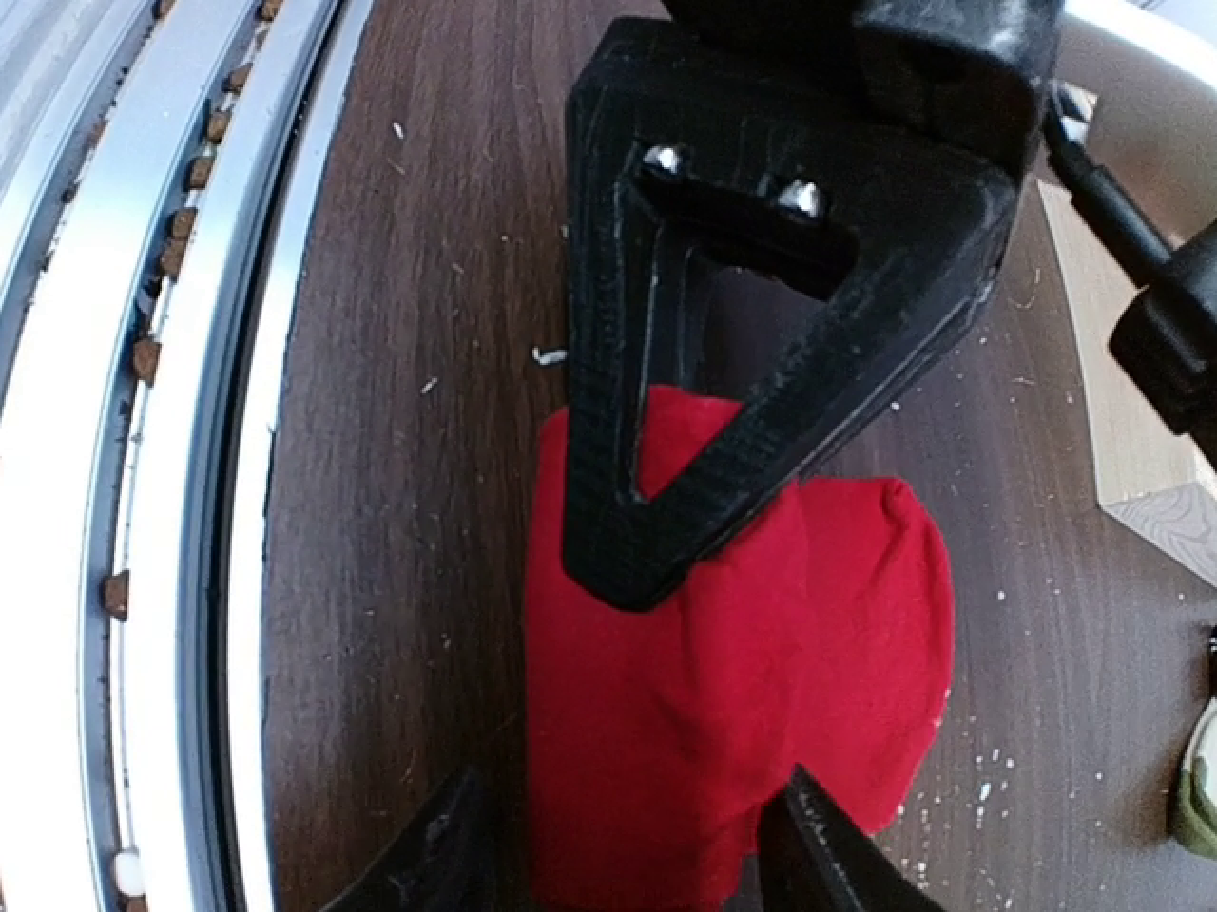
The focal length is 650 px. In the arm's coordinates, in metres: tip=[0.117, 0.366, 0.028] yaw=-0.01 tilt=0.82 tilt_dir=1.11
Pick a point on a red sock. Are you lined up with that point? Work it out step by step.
Red sock: at (797, 645)
Where the gripper would land if lowered straight down: (627, 798)
Offset right in the image ≈ 0.018 m
Offset up in the image ≈ 0.024 m
Image right, in the arm's axes = (cos(yaw), sin(yaw)) = (cos(-0.01), sin(-0.01)) = (1.000, -0.010)
Image up, in the arm's axes = (-sin(yaw), cos(yaw)) = (0.010, 1.000)
Move = offset right × image right + offset up × image up = 0.018 × (1.000, -0.010) + 0.024 × (0.010, 1.000) = (0.018, 0.024) m
Goal = tip + move = (0.117, 0.366) + (0.018, 0.024) = (0.135, 0.390) m
Distance to move = √(0.018² + 0.024²) = 0.030 m
Lined up (within 0.02 m)? 0.030 ≥ 0.02, so no
